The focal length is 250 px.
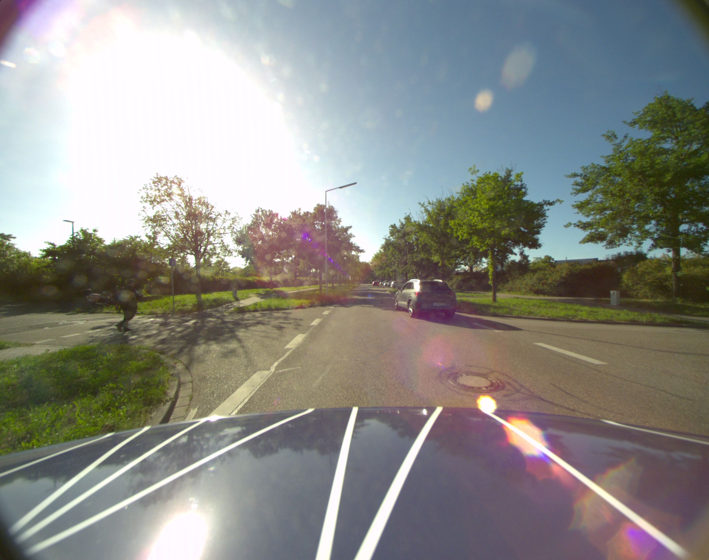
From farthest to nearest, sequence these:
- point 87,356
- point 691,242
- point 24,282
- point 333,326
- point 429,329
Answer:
point 24,282
point 691,242
point 333,326
point 429,329
point 87,356

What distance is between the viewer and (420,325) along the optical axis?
8933 millimetres

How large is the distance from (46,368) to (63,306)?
2013 centimetres

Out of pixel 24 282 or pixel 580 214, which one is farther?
pixel 24 282

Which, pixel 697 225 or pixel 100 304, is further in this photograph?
pixel 100 304

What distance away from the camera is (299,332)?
8.24 metres

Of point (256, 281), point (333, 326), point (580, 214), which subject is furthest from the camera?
point (256, 281)

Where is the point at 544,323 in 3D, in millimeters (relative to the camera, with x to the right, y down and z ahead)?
(7477, 1590, 9862)

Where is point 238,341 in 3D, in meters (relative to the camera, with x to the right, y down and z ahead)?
(-3.39, 1.70, 7.20)

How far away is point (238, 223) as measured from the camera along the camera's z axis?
2134 cm

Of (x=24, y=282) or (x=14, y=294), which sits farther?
(x=14, y=294)

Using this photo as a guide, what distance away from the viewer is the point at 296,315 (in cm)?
1228

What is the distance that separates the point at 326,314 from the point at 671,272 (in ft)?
61.2

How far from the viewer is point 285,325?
954 cm

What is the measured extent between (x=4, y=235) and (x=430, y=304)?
114 feet

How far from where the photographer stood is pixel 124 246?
74.9 ft

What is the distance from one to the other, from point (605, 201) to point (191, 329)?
22386mm

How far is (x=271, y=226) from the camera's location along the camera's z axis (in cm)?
3227

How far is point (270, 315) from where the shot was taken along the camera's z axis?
1238 cm

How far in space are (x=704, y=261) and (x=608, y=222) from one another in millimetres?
5444

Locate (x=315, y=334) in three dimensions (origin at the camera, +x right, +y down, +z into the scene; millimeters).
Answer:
(-1276, 1639, 7907)

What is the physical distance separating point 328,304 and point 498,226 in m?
11.3

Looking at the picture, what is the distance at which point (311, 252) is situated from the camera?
2842 cm
